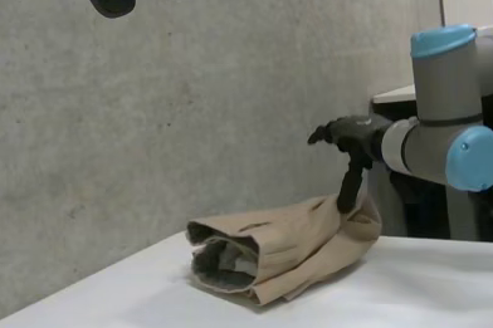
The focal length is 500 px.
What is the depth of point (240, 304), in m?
0.60
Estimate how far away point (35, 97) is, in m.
0.73
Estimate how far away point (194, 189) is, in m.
1.01
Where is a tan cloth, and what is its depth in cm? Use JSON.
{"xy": [265, 255], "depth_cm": 56.4}
